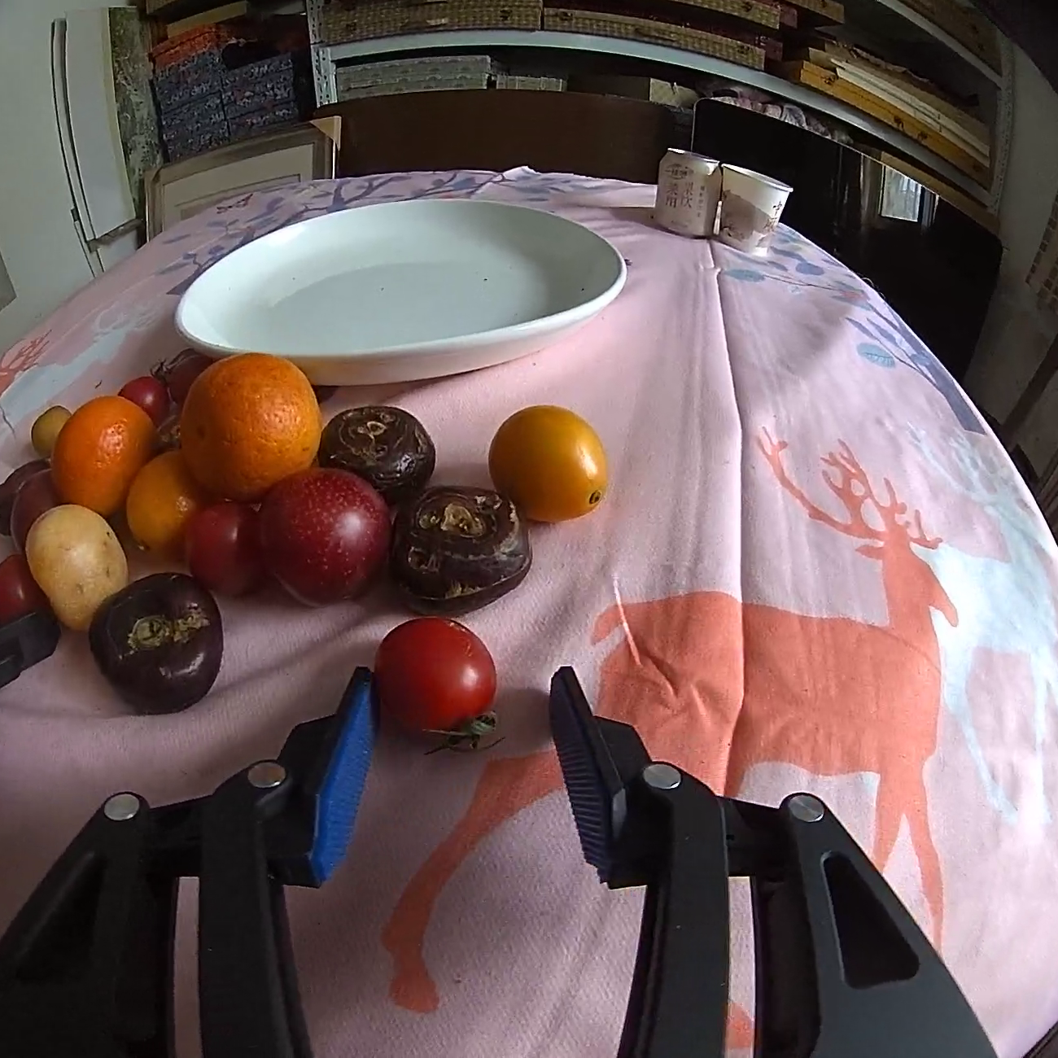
the stemmed tomato physical width = 29 millimeters
